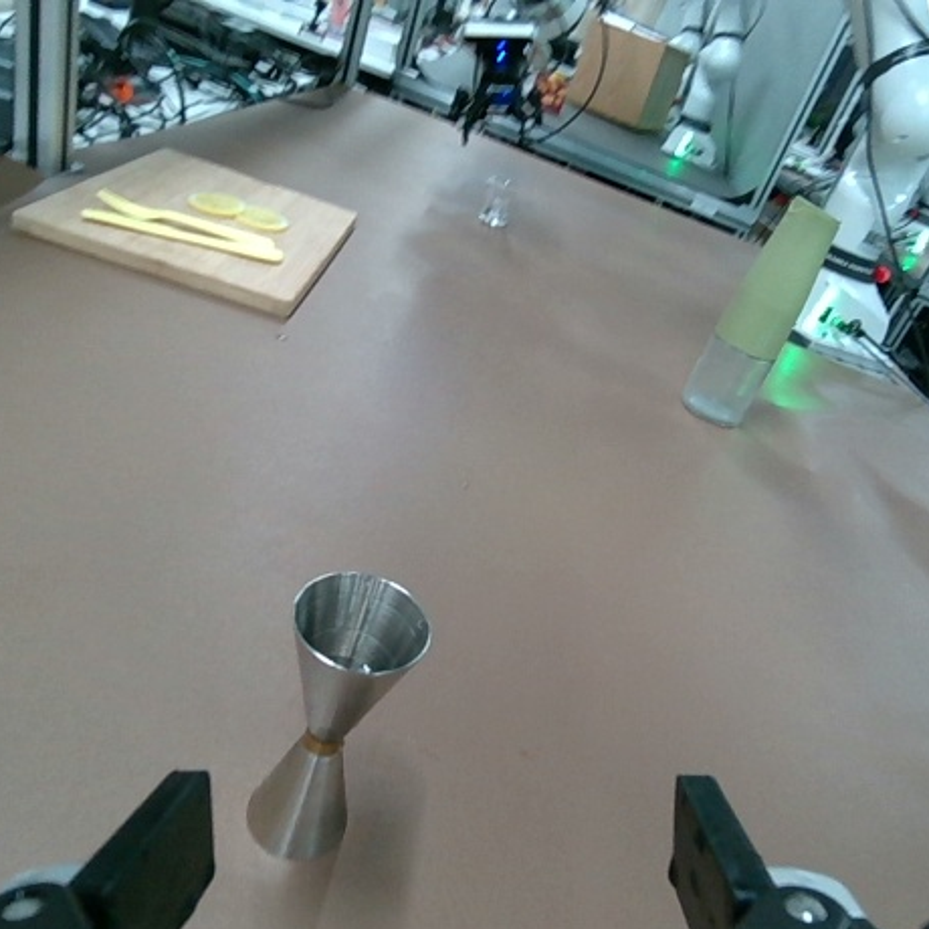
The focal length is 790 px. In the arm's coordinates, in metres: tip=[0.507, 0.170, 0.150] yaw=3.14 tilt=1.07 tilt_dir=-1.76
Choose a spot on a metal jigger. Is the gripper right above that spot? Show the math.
Metal jigger: pixel (360, 627)
Where the gripper would land: below the image
Offset right in the image ≈ -0.018 m
Offset up in the image ≈ 0.104 m
Image right, in the arm's axes = (cos(yaw), sin(yaw)) = (cos(3.14), sin(3.14)) = (-1.000, 0.002)
Image up, in the arm's axes = (-sin(yaw), cos(yaw)) = (-0.002, -1.000)
Move = offset right * image right + offset up * image up = -0.018 * (-1.000, 0.002) + 0.104 * (-0.002, -1.000) = (0.018, -0.104) m
Target = tip + move = (0.507, 0.170) + (0.018, -0.104) = (0.525, 0.066) m
Distance to move = sqrt(0.018^2 + (-0.104)^2) = 0.106 m
Lined up (within 0.02 m)? 0.106 >= 0.02, so no
